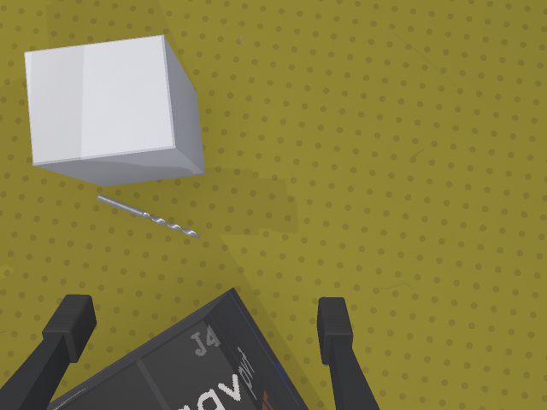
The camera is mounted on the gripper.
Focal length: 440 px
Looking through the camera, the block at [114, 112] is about 17.4cm away.
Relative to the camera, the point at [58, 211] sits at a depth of 24.3cm.
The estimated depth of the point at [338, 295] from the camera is 23.8cm.
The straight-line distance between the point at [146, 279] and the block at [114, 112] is 10.2cm.
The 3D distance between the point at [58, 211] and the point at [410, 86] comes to 20.8cm.
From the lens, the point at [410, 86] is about 24.6cm away.
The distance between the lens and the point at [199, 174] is 24.2cm.
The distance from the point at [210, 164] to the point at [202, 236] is 4.0cm.
